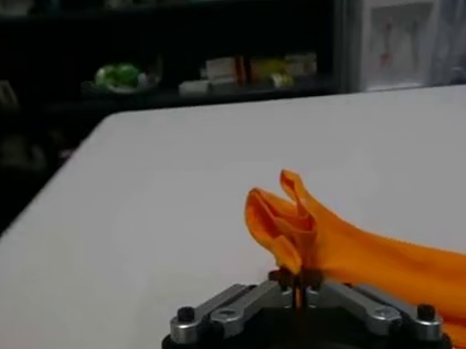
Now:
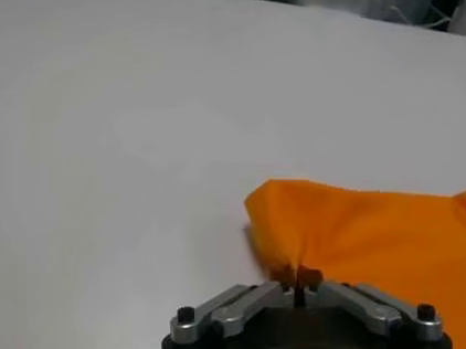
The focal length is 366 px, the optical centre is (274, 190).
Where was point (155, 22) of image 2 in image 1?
[230, 135]
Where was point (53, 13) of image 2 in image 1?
[159, 145]
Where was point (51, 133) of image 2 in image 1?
[160, 230]
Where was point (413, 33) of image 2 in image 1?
[459, 92]
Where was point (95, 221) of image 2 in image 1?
[192, 290]
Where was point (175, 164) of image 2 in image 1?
[250, 239]
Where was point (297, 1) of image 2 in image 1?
[359, 87]
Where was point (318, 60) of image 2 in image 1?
[367, 135]
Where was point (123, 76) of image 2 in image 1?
[208, 180]
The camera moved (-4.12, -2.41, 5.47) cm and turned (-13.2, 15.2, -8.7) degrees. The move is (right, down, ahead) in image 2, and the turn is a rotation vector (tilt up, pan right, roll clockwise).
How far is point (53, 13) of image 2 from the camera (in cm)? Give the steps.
In image 1: (159, 145)
Lens distortion: small
Corrected for the turn = (159, 145) rotated by (13.2, -15.2, 8.7) degrees = (44, 13)
Disparity in x = 44 − 53 = -9 px, too small to triangulate
Depth ≈ 41.5 cm
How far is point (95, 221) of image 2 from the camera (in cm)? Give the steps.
In image 1: (192, 290)
Lens distortion: small
Corrected for the turn = (192, 290) rotated by (13.2, -15.2, 8.7) degrees = (76, 187)
Disparity in y = 187 − 221 = -34 px
Pixels from centre = 187 − 190 = -3 px
Depth = (focal length × move down − pixels from centre × move ahead) ÷ disparity = (366 × (-2.41) − (-3) × 5.47) ÷ (-34) = (-882.06 − (-16.41)) ÷ (-34) = -865.65 ÷ (-34) = 25.5 cm
